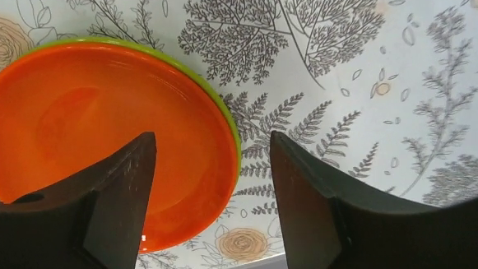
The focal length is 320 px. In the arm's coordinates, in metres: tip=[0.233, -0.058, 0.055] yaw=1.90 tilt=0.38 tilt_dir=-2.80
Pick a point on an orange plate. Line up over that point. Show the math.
Orange plate: pixel (58, 111)
Where the gripper would land: (212, 112)
Gap right in the picture ~ -0.087 m
Gap up in the picture ~ -0.006 m
Picture right, in the arm's axes = (cos(yaw), sin(yaw)) = (cos(1.90), sin(1.90)) = (-0.323, 0.946)
Picture up, in the arm's axes = (-sin(yaw), cos(yaw)) = (-0.946, -0.323)
Move = gap right * picture right + gap up * picture up = -0.087 * (-0.323, 0.946) + (-0.006) * (-0.946, -0.323) = (0.034, -0.080) m
New position = tip + move = (0.233, -0.058) + (0.034, -0.080) = (0.267, -0.138) m
Distance to move = sqrt(0.034**2 + (-0.080)**2) = 0.087 m
Lined up before the move (within 0.02 m)? 0.087 >= 0.02, so no
